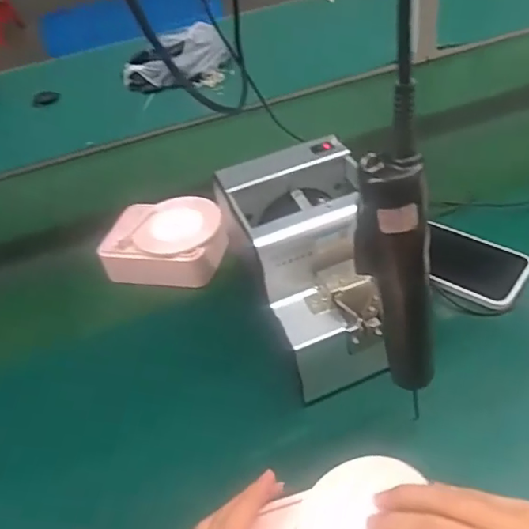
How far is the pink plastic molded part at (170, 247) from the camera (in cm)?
65.7
